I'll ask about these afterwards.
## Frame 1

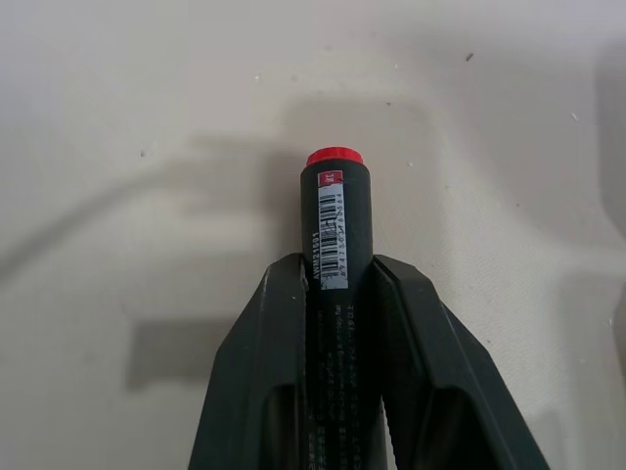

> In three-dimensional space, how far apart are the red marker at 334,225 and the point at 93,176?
About 2.7 inches
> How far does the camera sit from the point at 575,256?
About 4.4 inches
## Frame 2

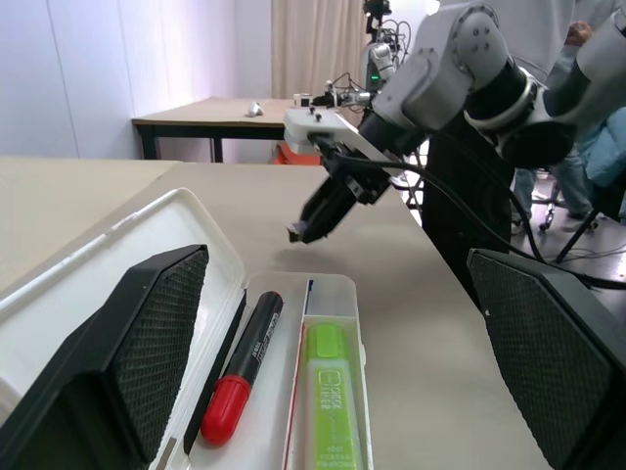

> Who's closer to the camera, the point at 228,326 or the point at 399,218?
The point at 228,326
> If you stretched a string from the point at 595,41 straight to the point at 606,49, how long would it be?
About 0.6 inches
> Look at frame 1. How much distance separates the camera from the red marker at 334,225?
About 3.6 inches
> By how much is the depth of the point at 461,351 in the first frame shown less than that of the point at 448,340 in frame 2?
8.2 inches
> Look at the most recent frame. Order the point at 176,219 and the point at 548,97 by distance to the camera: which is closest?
The point at 176,219
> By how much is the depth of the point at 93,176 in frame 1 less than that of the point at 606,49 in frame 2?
7.4 inches
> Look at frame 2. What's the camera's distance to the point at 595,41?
About 12.0 inches
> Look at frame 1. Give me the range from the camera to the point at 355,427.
About 3.1 inches
